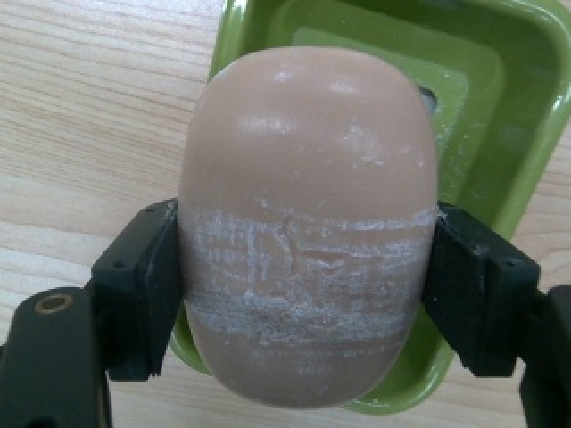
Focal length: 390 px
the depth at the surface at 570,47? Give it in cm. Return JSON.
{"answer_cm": 9.9}
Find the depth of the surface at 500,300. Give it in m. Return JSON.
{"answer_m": 0.069}
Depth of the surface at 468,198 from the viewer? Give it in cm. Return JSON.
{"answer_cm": 12.2}
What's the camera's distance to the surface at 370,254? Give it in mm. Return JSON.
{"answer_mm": 75}
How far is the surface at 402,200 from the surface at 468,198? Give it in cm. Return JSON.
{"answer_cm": 6.0}
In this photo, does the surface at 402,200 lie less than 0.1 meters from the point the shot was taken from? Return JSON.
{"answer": true}
